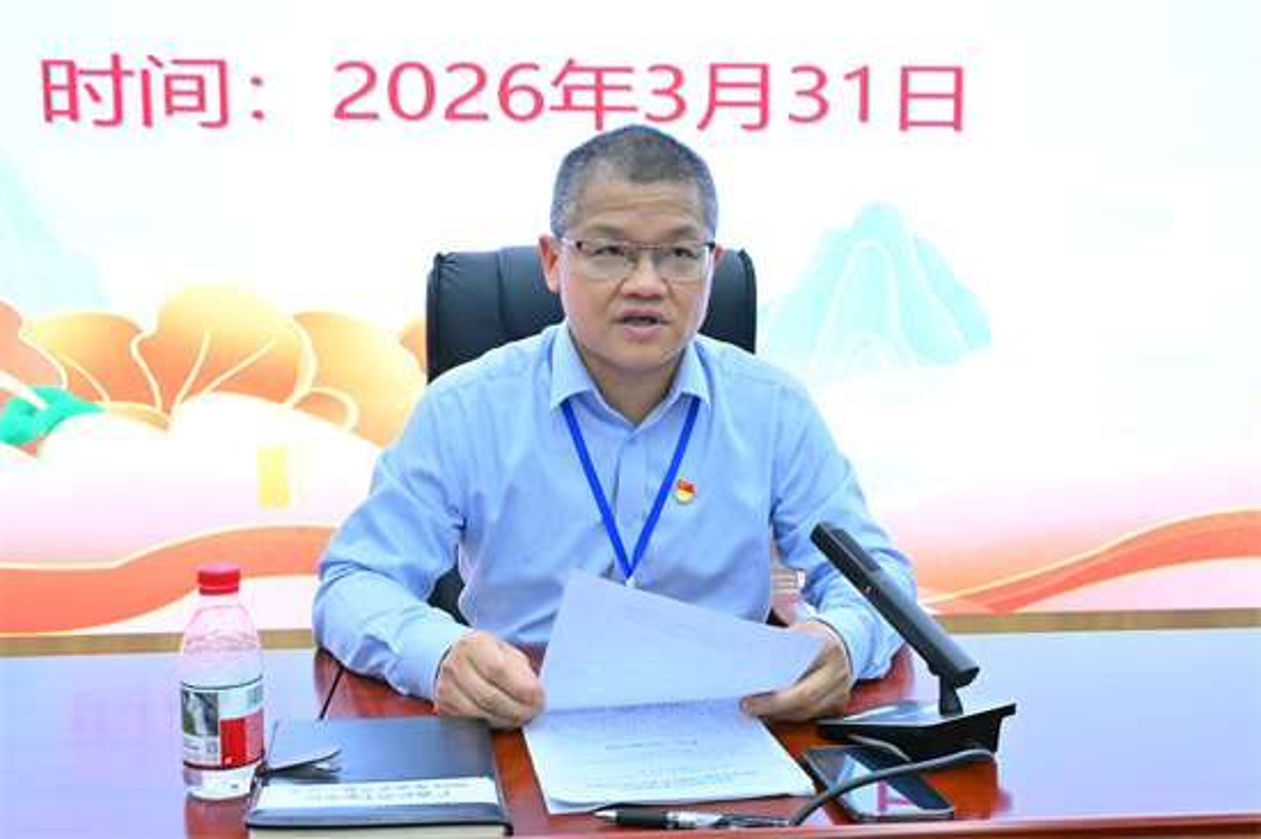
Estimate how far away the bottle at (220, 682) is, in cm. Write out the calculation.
Endpoints: (216, 564), (225, 799)
Physical size: about 18.0 cm
Apparent size = sqrt((225 - 216)^2 + (799 - 564)^2) = 235 px
Focal length: about 1360 px
Depth = focal length * physical size / apparent size = 1360 * 18.0 / 235 = 104.2 cm
